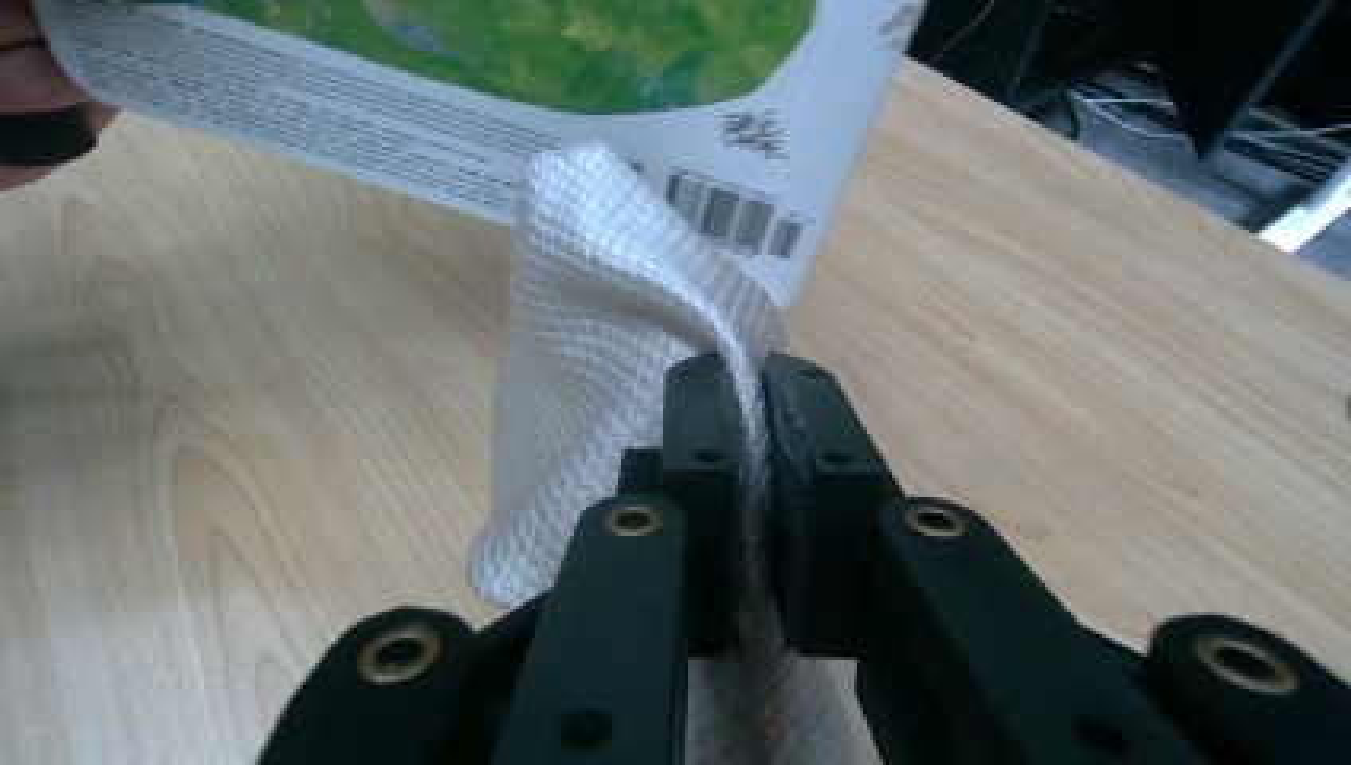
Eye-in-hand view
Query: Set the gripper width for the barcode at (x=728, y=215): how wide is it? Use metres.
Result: 0.011
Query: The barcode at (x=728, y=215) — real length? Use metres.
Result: 0.030
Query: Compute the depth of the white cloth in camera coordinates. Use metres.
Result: 0.116
